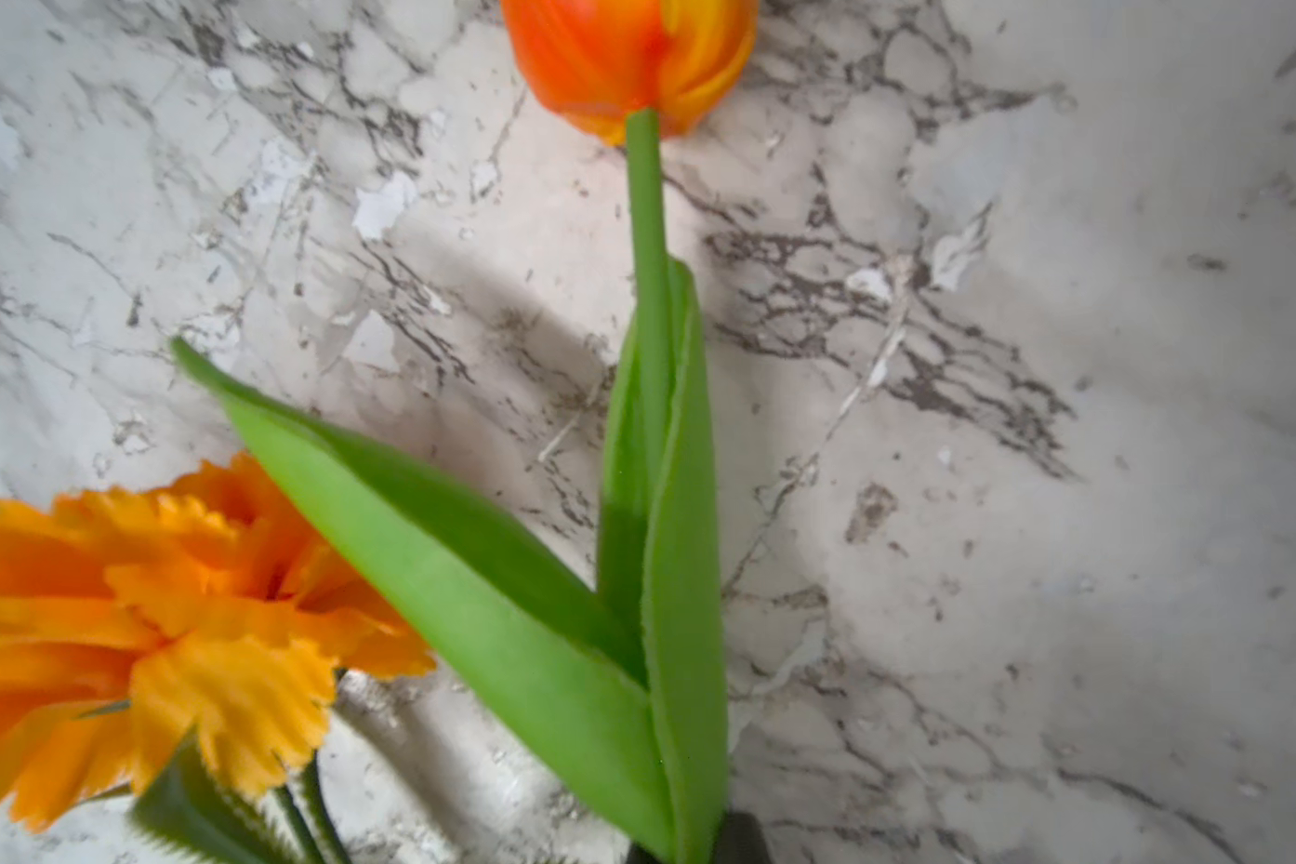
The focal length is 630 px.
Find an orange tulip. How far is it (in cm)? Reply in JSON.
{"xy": [629, 24], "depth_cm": 7.8}
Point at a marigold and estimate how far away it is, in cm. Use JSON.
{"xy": [114, 620], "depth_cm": 7.8}
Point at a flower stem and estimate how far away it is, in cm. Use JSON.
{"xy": [641, 125], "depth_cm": 8.4}
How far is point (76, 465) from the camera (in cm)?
12.1
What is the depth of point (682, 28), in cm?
7.9
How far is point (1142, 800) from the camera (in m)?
0.103
